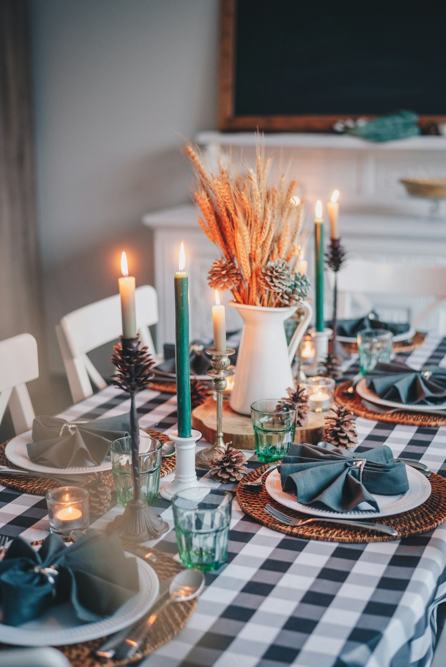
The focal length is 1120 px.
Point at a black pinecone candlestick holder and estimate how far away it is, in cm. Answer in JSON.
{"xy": [131, 384], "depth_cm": 166.5}
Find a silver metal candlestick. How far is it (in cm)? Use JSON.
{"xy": [219, 389], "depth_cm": 192.6}
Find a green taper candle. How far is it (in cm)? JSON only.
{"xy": [182, 350], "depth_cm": 175.5}
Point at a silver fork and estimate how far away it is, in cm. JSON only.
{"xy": [329, 521], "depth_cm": 176.1}
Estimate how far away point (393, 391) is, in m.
2.320
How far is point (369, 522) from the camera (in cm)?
175.4
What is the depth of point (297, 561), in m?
1.667
